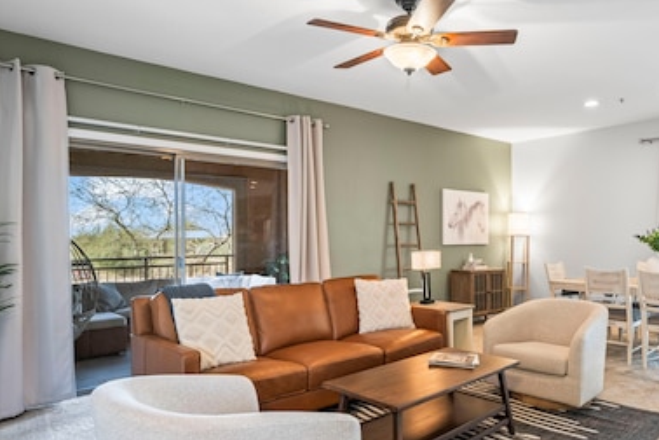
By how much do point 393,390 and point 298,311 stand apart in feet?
4.82

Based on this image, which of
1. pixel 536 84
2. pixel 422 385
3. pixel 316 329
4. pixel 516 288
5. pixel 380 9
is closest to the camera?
pixel 422 385

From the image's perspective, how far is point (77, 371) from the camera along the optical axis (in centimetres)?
438

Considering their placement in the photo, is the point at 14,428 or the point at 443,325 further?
the point at 443,325

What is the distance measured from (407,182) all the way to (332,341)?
9.61 ft

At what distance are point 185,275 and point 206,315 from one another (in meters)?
1.47

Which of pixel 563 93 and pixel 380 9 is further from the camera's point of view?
pixel 563 93

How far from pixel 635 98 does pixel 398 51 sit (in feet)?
11.4

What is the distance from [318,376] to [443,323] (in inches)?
53.6

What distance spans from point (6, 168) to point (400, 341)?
10.1 ft

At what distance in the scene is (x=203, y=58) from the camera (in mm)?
4289

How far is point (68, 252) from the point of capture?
13.0 feet

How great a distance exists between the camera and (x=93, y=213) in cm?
427

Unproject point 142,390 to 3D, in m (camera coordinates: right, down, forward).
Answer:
(-0.67, 0.63, 1.87)

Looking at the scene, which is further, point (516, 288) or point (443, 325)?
point (516, 288)

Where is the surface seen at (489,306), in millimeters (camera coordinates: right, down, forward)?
(2245, 1212, 6581)

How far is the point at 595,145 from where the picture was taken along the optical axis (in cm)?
635

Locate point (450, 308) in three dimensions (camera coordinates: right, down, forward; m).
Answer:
(1.11, 0.80, 4.31)

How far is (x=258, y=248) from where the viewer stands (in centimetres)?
509

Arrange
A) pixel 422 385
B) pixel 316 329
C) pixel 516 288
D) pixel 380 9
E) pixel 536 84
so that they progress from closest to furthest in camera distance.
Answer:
pixel 422 385 < pixel 380 9 < pixel 316 329 < pixel 536 84 < pixel 516 288

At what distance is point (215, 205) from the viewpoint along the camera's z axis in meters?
4.84

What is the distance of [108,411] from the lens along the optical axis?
5.14 ft

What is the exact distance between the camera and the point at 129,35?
12.7 ft
